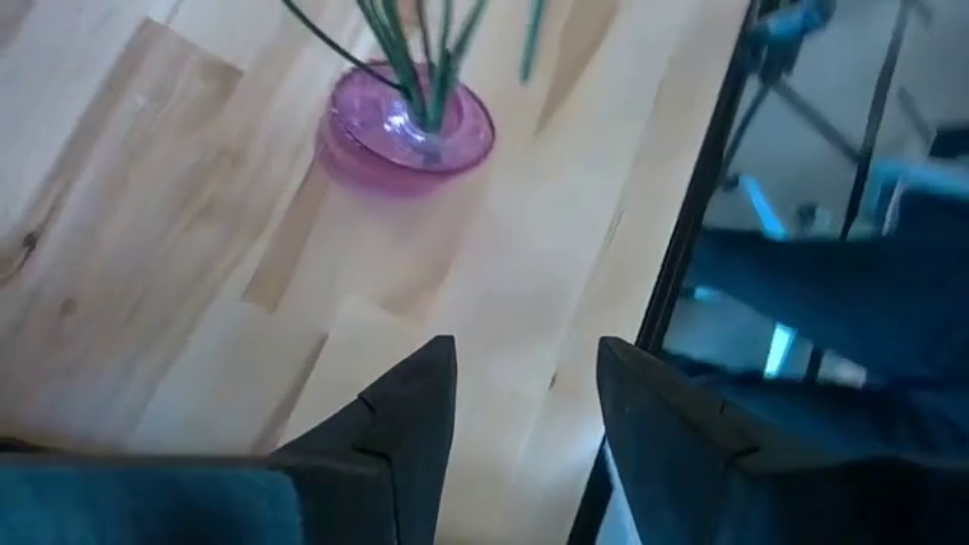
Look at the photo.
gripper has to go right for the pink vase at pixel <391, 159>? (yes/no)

no

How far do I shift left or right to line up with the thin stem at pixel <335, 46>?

left by 8.8 cm

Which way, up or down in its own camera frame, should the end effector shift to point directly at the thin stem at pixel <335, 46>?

up

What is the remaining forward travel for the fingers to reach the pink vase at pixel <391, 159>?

~10.2 cm

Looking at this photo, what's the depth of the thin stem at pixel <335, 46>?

~24.7 cm

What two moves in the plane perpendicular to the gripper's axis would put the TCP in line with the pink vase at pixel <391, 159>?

left by 4.9 cm, up by 3.3 cm

